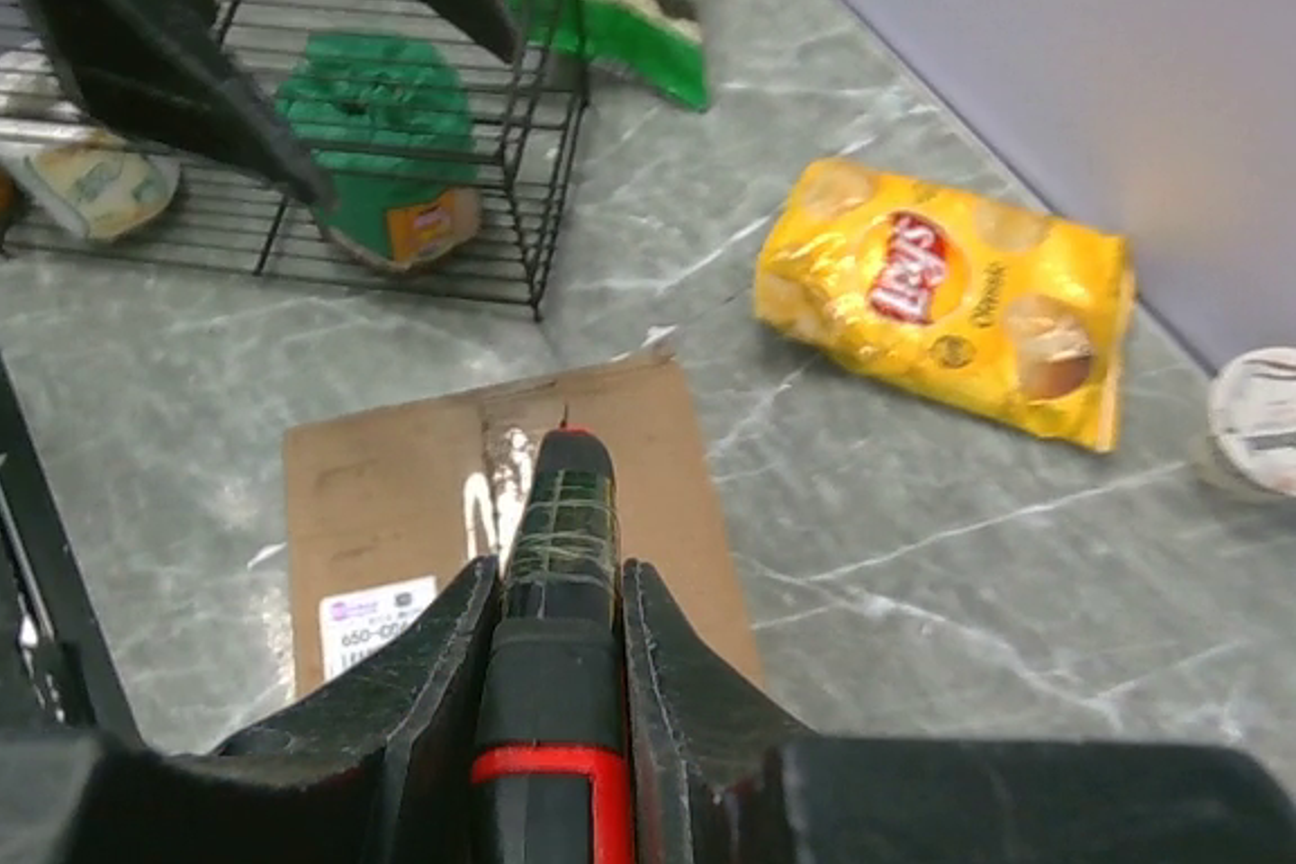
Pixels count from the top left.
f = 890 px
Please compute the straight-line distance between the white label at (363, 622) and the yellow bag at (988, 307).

45.0 cm

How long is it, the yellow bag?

23.9 cm

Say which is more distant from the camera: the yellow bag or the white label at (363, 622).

the yellow bag

